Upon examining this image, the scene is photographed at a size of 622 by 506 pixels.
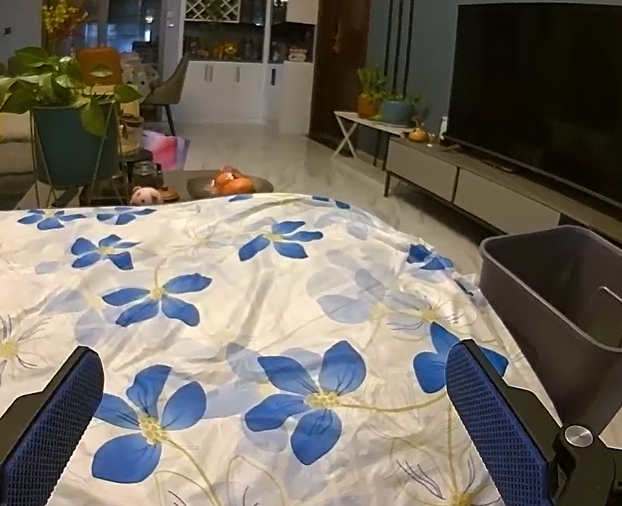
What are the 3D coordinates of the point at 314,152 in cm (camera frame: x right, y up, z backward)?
(3.7, 91.5, -380.0)

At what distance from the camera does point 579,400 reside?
32.1cm

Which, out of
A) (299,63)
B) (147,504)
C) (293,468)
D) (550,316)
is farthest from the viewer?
(299,63)

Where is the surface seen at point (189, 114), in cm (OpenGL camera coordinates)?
(-144.7, 166.5, -478.4)

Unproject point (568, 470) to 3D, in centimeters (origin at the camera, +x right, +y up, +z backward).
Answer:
(5.0, -4.2, -6.3)

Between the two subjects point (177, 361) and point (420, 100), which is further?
point (420, 100)

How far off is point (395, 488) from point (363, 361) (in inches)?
4.14

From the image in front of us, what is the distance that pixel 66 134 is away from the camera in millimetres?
644

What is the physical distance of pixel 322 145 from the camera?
4.118 meters

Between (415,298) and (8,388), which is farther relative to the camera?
(415,298)

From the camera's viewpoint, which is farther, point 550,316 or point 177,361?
point 550,316

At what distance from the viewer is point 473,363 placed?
102 mm

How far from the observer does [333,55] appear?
4.068 meters

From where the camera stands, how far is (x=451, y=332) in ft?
1.113

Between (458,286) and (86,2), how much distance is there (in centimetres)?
528.5

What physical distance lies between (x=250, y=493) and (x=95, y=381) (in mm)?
157

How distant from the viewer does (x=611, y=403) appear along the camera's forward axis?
34.5 cm

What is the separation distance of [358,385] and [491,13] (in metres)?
2.288

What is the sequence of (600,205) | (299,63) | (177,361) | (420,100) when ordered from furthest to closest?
(299,63), (420,100), (600,205), (177,361)

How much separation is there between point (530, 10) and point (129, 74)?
2.969 m

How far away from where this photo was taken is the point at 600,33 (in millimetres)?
1309

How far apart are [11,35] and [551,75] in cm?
527.8

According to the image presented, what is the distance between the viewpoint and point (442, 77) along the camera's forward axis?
2.584 metres
